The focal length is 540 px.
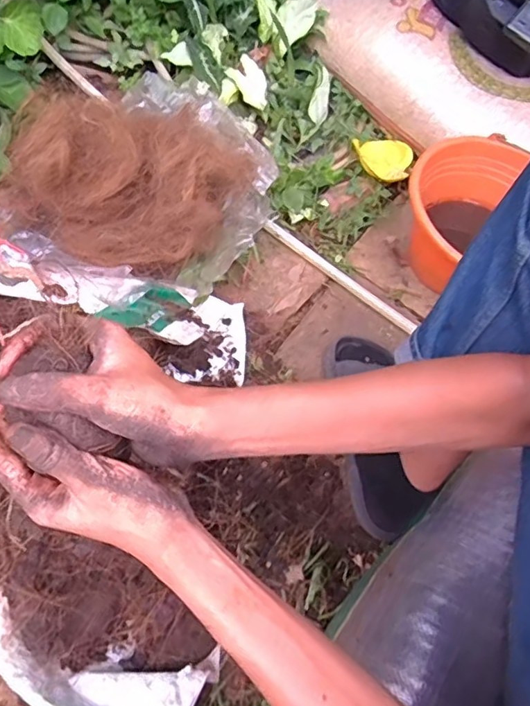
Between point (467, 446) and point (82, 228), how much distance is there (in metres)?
0.574

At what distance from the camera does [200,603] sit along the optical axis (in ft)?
1.115

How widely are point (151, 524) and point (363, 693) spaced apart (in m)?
0.157

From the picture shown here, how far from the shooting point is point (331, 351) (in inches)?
29.60

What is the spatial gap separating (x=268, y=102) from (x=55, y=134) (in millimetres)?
381

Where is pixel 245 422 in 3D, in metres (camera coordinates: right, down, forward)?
(-0.013, 0.043, 0.348)

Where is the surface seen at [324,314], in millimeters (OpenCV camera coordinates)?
(89, -61, 819)

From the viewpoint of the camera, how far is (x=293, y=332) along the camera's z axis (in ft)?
2.614

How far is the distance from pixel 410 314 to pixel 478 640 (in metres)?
0.440

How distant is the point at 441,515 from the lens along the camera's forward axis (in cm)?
59.5

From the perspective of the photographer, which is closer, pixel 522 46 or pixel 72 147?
pixel 72 147

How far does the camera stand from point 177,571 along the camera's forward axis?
341mm

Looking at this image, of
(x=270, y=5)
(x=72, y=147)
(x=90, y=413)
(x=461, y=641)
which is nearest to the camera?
(x=90, y=413)

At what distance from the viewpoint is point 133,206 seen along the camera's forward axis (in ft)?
2.328

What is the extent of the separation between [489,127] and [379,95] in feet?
0.625

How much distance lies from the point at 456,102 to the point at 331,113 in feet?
0.709

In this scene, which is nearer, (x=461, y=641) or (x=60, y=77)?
(x=461, y=641)

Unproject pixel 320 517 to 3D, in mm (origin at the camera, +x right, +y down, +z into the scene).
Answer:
(68, 200, 691)

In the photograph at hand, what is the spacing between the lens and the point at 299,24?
85.6cm

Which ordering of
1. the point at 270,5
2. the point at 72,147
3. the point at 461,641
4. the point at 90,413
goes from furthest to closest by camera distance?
the point at 270,5 → the point at 72,147 → the point at 461,641 → the point at 90,413

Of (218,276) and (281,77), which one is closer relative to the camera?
(218,276)

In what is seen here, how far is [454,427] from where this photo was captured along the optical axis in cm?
38.6

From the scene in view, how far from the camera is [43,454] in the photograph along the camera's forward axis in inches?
12.42
